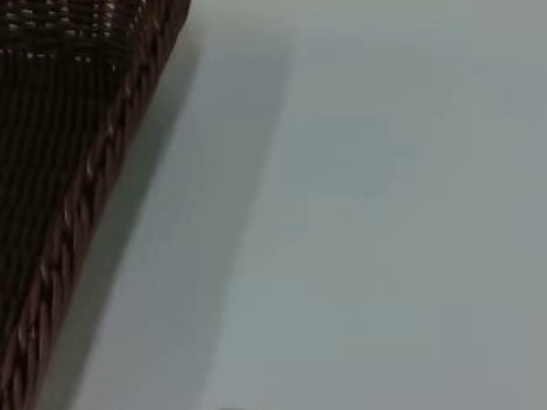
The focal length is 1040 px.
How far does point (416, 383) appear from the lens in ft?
1.41

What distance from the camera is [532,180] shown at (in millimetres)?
500

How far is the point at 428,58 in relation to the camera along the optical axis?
0.56 metres

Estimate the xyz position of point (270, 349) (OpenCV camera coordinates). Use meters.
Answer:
(-0.001, 0.062, 0.445)

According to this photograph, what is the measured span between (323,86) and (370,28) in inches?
2.11

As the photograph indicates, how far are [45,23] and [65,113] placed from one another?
54 mm

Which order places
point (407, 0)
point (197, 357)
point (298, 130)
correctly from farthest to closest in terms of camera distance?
point (407, 0) → point (298, 130) → point (197, 357)

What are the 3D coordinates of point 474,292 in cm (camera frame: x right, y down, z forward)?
(8.9, 3.9, 45.9)

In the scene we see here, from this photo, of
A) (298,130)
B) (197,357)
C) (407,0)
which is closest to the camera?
(197,357)

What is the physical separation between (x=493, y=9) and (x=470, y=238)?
0.17 metres

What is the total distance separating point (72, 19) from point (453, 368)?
26.7cm

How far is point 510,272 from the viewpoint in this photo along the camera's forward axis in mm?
464

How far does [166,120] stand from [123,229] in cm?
7.4

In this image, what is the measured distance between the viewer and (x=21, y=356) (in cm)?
34.7

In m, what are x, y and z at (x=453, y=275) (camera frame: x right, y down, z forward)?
(0.081, 0.032, 0.465)

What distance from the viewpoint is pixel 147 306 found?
0.46 meters

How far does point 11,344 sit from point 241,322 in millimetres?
126

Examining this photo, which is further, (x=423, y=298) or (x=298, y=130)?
(x=298, y=130)

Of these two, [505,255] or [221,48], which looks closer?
[505,255]

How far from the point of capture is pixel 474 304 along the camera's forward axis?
455 mm

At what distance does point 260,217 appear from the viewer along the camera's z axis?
0.49m

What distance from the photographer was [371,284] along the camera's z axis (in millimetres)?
464
